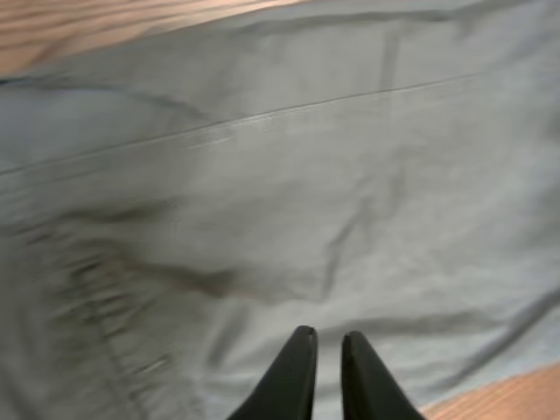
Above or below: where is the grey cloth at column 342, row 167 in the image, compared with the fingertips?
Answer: above
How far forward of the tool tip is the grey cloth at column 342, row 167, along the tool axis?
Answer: 158 mm
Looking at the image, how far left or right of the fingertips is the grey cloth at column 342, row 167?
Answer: right 7 mm
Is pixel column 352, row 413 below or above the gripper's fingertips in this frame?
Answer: below
